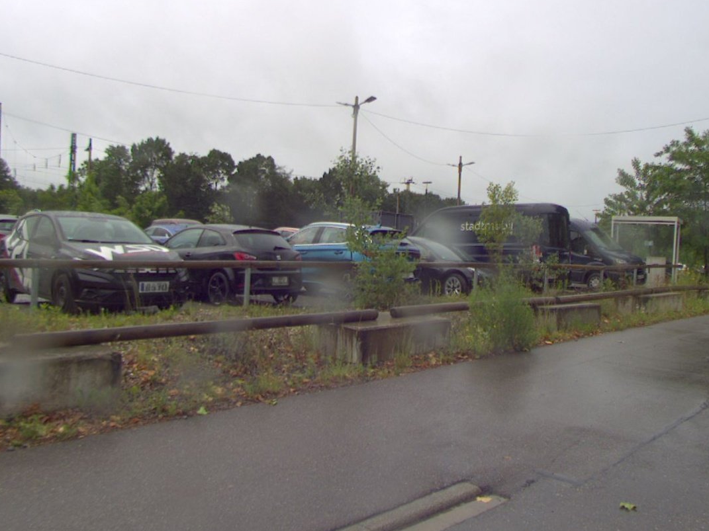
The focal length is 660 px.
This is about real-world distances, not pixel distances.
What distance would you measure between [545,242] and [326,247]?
6.08 m

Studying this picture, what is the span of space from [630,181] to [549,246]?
13508 mm

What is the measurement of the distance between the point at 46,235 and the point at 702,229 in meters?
27.8

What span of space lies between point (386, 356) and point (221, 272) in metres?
4.77

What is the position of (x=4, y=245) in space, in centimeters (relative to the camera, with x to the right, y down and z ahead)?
(-564, -32, 1051)

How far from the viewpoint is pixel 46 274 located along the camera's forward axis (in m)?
9.13

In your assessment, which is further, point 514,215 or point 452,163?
point 452,163

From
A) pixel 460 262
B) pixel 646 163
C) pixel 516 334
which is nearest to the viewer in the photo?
pixel 516 334

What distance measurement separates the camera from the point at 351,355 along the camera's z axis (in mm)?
7106

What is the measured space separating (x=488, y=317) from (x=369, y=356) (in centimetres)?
197

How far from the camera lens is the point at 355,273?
11334mm

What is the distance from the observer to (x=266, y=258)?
11.3 meters

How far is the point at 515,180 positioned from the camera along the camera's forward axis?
45.4 ft

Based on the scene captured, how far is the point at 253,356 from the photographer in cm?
643

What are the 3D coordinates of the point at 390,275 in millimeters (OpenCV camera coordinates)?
(606, 161, 11286)

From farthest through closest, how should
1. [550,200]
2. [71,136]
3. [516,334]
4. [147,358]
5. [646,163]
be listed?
[71,136] > [646,163] > [550,200] > [516,334] > [147,358]

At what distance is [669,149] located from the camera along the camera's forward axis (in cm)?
2892

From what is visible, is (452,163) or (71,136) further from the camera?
(71,136)

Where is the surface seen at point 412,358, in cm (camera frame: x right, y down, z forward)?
(64, 101, 739)

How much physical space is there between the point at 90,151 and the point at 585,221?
108ft

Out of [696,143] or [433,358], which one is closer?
[433,358]

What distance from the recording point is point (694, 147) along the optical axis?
1107 inches

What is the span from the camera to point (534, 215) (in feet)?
46.5
